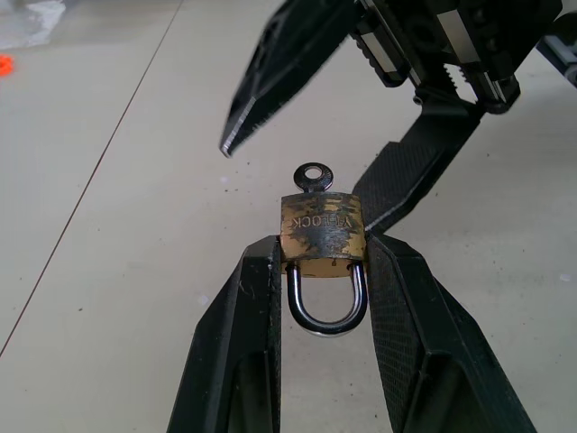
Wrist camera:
Distance of the key at column 314, row 178 from the lens?
109 millimeters
Depth reading at the surface at column 483, row 96?
120 millimeters
When you look at this picture and think about how far things are from the camera, which would you say is nearer, the surface at column 95, row 364 or the surface at column 123, row 278?
The surface at column 95, row 364
I'm checking: the surface at column 130, row 134 further than 700 millimeters from the camera? (yes/no)
No
Estimate the depth separation of the surface at column 82, row 168 relative to the surface at column 520, row 262.
70 millimeters
How far away from the viewer does the surface at column 218, row 241 sit?
207 millimeters
